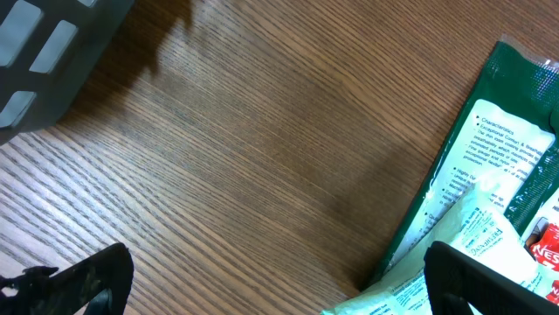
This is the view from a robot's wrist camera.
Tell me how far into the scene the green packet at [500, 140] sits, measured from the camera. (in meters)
Approximately 0.175 m
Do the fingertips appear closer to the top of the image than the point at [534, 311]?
Yes
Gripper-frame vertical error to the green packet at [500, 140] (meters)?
Up by 0.005 m
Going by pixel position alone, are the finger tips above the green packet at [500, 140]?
No
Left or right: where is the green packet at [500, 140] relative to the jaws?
Right
